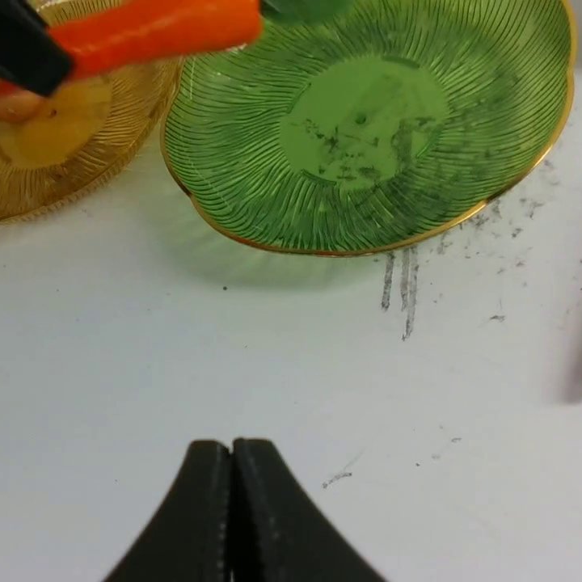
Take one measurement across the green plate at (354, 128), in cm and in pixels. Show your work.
True size ~ 24.2 cm
Opposite edges: (163, 127), (562, 127)
Size in pixels = 562 - 163 = 399 px
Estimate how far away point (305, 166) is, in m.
0.492
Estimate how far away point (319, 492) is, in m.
0.397
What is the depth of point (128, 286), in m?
0.510
